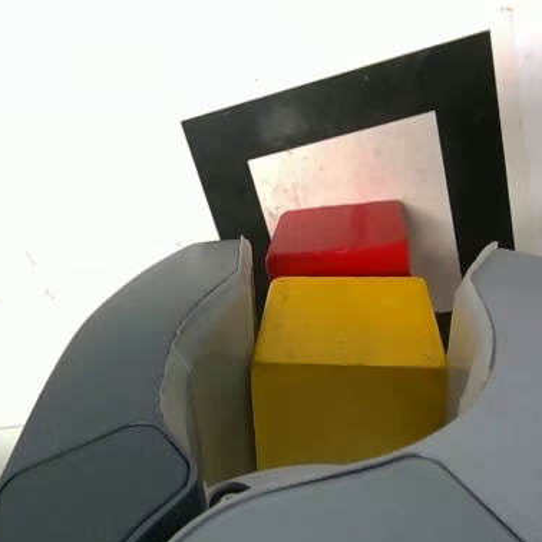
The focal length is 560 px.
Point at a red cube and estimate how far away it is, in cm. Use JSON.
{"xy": [356, 240], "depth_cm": 15.9}
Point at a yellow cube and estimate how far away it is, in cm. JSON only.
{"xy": [349, 360], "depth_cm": 11.5}
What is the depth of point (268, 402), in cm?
12.0
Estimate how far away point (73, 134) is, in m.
0.19
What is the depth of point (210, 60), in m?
0.18
